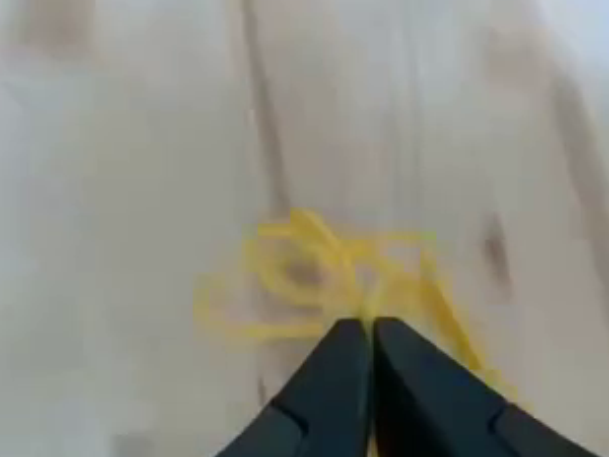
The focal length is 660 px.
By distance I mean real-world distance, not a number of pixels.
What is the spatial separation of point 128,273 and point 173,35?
87mm

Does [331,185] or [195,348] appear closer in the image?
[195,348]

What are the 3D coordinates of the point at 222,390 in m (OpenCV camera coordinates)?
(-0.024, 0.047, 0.193)

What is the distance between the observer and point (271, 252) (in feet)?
0.688

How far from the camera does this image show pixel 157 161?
21.6cm

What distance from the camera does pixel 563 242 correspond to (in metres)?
0.223

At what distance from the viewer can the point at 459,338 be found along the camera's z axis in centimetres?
20.7

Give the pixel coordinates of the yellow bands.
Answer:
[344,297]

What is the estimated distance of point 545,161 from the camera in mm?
233

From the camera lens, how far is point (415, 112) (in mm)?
234

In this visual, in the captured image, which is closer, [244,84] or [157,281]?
[157,281]

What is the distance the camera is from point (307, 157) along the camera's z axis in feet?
0.731

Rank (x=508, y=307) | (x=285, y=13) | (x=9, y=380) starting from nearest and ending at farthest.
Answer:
1. (x=9, y=380)
2. (x=508, y=307)
3. (x=285, y=13)

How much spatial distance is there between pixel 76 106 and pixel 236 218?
0.065 m

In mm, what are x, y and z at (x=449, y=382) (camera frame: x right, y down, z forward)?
(18, 19, 80)

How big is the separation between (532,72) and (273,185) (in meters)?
0.109

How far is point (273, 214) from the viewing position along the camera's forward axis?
214 mm

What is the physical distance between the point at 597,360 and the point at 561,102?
95mm
